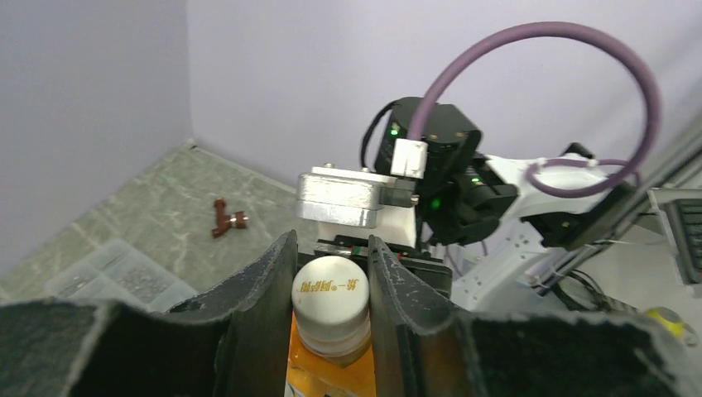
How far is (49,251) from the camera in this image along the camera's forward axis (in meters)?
0.653

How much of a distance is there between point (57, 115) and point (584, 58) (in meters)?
0.903

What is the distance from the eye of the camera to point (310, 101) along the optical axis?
81.7 centimetres

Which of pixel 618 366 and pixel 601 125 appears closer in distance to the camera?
pixel 618 366

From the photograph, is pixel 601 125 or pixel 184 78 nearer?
pixel 601 125

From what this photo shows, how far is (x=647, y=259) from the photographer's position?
3.297 ft

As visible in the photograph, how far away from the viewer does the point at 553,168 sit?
39.3 cm

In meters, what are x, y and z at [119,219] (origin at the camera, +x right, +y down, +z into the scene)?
(-0.481, 0.039, 0.740)

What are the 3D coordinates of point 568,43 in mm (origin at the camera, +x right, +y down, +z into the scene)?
(377, -272, 611)

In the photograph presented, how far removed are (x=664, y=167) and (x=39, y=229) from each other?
1.145 m

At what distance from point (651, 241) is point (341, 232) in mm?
848

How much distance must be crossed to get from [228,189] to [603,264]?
1085 millimetres

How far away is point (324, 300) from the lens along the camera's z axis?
0.418 feet

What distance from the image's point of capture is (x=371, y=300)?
0.412 ft

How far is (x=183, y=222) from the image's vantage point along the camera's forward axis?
778 mm

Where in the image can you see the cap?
(329, 290)

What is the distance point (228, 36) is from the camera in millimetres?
780

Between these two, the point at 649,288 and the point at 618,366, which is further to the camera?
the point at 649,288
